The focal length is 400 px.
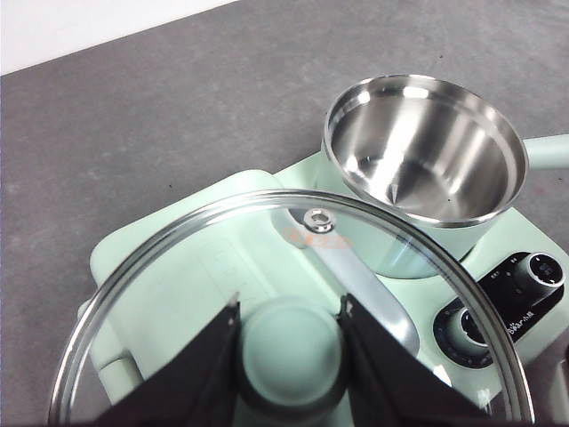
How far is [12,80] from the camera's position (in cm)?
52.9

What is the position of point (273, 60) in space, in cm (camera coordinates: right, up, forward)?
(-2.6, 22.2, 58.7)

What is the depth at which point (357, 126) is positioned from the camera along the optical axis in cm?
36.7

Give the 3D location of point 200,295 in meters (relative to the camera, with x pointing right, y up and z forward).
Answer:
(-0.065, -0.058, 0.288)

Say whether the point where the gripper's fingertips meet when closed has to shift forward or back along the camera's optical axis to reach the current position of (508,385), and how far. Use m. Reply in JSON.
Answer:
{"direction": "forward", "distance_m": 0.027}

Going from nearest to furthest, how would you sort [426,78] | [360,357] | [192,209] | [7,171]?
[360,357]
[192,209]
[426,78]
[7,171]

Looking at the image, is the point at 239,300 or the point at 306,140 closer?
the point at 239,300

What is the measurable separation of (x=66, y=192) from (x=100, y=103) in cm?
14.2

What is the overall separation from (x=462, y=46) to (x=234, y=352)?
668mm

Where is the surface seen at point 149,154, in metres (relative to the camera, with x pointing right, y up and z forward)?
(-0.165, 0.070, 0.473)

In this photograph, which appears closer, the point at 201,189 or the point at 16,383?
the point at 16,383

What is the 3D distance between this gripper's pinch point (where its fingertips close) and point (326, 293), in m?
0.170

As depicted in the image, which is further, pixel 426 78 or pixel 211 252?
pixel 426 78

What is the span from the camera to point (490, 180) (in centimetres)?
34.6

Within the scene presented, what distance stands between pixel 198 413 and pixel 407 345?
19.1 cm

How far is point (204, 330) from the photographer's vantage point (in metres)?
0.099

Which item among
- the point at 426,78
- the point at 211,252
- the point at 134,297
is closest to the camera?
the point at 134,297

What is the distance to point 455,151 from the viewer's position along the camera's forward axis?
37.4cm

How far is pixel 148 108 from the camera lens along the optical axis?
51.6cm

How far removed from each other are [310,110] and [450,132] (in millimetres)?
210

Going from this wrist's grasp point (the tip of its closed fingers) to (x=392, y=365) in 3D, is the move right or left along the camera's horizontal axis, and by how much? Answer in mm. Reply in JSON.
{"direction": "right", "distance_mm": 19}

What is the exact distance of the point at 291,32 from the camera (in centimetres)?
62.9

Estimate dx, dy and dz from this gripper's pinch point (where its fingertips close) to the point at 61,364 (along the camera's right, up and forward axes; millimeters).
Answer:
(-79, -22, 16)

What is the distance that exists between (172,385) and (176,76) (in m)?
0.543

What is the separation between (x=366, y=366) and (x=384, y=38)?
63.9 centimetres

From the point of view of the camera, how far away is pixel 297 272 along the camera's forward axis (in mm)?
299

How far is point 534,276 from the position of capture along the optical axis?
327 mm
